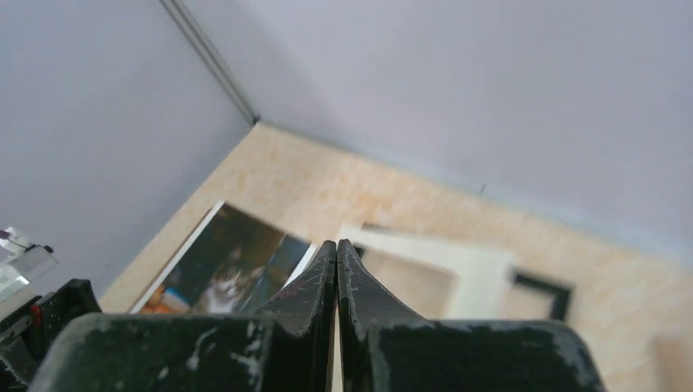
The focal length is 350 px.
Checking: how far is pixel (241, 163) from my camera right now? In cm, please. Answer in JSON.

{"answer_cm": 87.2}

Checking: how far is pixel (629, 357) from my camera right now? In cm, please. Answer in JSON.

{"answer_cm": 43.7}

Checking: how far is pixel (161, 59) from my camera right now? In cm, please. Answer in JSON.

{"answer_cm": 76.1}

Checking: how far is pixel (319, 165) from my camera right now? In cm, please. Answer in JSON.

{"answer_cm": 78.9}

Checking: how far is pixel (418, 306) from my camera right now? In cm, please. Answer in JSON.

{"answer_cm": 55.0}

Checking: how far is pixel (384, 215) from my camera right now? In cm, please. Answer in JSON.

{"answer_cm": 66.4}

